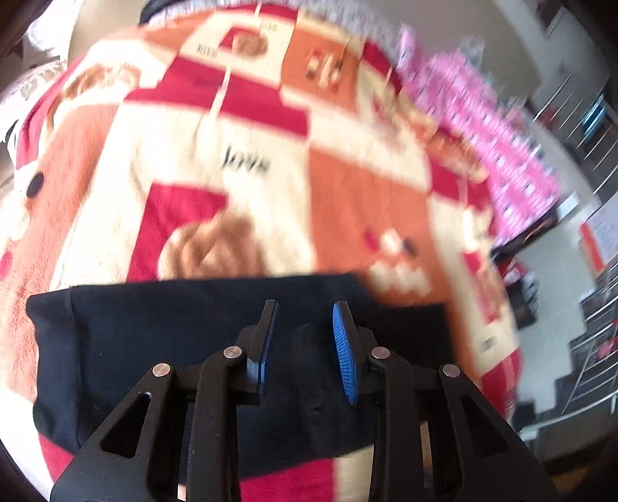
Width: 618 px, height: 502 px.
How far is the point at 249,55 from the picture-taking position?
43.8 cm

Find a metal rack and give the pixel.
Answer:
(595, 348)

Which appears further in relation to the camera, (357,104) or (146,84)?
(357,104)

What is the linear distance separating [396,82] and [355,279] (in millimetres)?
909

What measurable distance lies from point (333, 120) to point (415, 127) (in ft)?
2.237

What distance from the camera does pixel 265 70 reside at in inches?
17.94

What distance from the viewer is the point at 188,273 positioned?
0.613 ft

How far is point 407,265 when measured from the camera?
31.1cm

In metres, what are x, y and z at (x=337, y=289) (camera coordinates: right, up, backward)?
(0.030, -0.033, -0.220)

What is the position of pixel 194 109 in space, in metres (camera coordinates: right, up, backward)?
(-0.136, 0.178, -0.231)

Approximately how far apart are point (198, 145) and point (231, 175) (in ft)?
0.185

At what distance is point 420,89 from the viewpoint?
790mm

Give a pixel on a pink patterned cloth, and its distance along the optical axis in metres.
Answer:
(483,128), 0.758 metres

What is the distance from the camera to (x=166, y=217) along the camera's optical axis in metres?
0.199

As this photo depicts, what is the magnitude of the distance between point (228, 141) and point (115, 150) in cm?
13.8

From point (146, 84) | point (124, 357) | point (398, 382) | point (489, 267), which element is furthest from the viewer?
point (489, 267)

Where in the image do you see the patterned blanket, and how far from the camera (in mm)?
(348, 193), 304 mm

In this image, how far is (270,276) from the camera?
0.672 ft

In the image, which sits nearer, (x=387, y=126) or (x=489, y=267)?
(x=489, y=267)

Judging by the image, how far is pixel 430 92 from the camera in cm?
81.0
